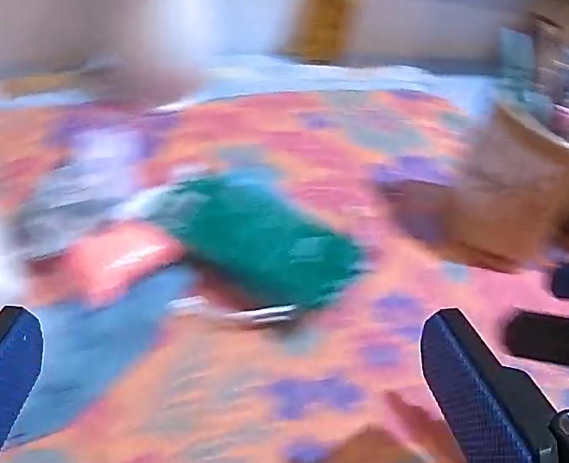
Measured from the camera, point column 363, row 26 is 25.0 inches away.
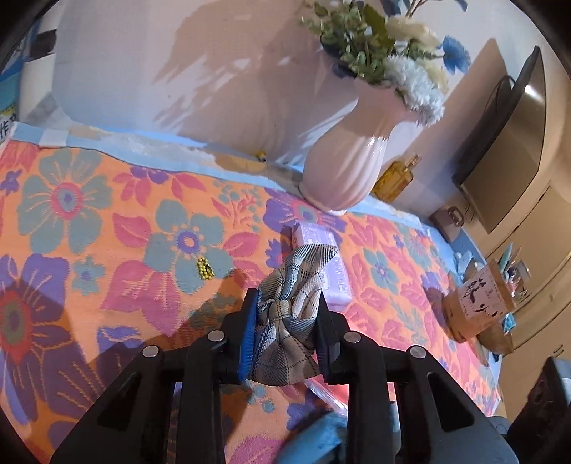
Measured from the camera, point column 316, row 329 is 3.6 inches away.
